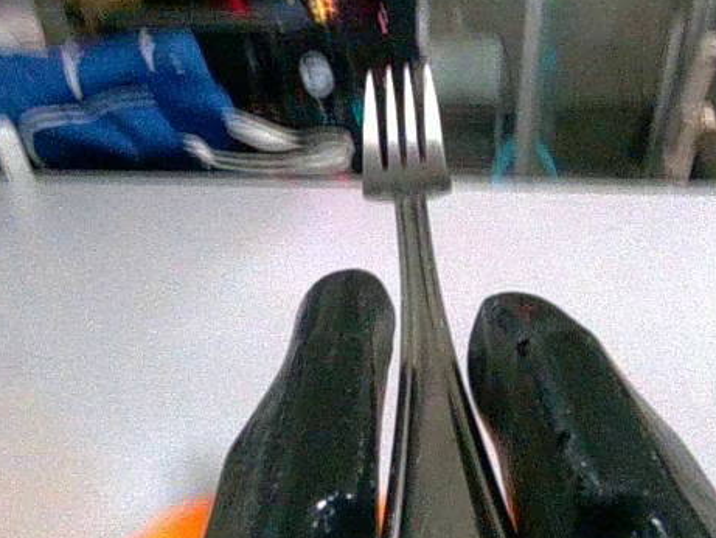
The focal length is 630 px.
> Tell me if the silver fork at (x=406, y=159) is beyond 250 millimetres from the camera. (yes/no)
No
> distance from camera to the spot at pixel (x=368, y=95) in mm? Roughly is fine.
163
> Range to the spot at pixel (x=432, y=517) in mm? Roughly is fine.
70
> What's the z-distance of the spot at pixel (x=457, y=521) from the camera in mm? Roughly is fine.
69
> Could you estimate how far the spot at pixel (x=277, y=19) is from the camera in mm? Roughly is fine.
910
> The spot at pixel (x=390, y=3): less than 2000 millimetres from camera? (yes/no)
Yes
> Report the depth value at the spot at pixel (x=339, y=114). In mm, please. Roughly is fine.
904
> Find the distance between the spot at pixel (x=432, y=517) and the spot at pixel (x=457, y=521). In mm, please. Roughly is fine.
3
